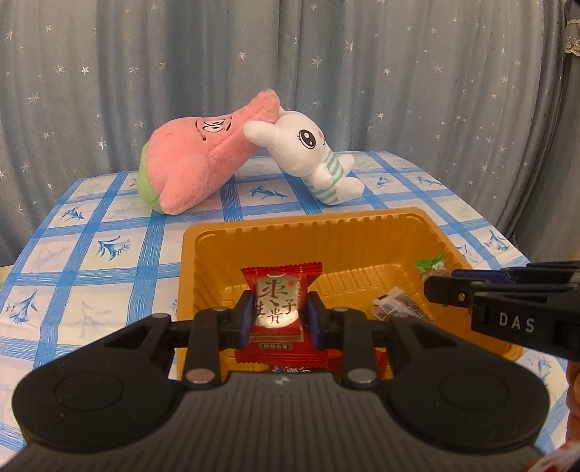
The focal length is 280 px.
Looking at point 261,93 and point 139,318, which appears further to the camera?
point 261,93

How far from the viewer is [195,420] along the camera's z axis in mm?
45

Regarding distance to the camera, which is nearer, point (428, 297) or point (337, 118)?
point (428, 297)

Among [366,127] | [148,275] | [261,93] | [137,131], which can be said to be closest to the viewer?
[148,275]

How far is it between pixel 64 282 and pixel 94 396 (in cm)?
32.1

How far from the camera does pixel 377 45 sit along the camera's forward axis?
54.8cm

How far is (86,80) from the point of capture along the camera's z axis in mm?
390

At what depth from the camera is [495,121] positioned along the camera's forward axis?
75.7 centimetres

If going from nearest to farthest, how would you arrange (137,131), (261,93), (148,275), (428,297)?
(428,297)
(148,275)
(261,93)
(137,131)

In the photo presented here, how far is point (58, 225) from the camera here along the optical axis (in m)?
0.343

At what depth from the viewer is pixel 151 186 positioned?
33.6 cm

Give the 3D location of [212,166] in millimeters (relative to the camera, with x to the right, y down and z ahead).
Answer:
(-105, -94, 358)

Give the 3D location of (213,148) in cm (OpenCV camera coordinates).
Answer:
(-10.4, -12.0, 35.6)

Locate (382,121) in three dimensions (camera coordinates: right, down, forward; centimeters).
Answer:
(25.7, -31.0, 68.0)

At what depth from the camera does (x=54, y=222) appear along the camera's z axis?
34.9cm

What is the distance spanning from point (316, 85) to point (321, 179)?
0.315 meters

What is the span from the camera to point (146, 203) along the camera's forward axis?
0.370 m

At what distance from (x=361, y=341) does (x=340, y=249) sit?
22.2 cm

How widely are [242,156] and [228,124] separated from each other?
0.052m

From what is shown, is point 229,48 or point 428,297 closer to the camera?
point 428,297

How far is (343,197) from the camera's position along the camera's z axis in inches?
15.64

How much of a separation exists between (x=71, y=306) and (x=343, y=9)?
27.10 inches

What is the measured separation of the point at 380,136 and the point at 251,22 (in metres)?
0.461
